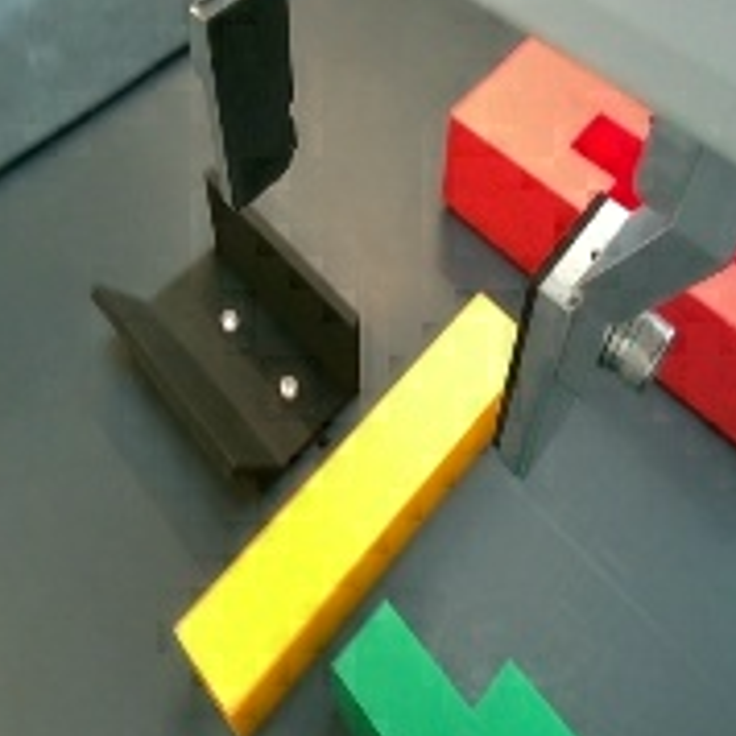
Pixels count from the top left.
what is distance of the fixture at column 233, row 341 to the camera Answer: 14.6 in
what is distance of the yellow bar at column 345, row 514 to the camera Answer: 11.3 in
what is distance of point column 593, row 552 to the camera Answer: 12.7 in
what is distance of point column 357, row 560 to the camera Answer: 10.9 in
what is distance of point column 518, row 704 to the camera Answer: 7.5 in
what is distance of point column 138, row 374 to the camera Answer: 14.4 in
Which is closest to the camera between point column 494, row 126 and point column 523, row 523? Answer: point column 523, row 523
Work out how far point column 39, row 556 is from the camera's viewpoint. Answer: 12.3 in
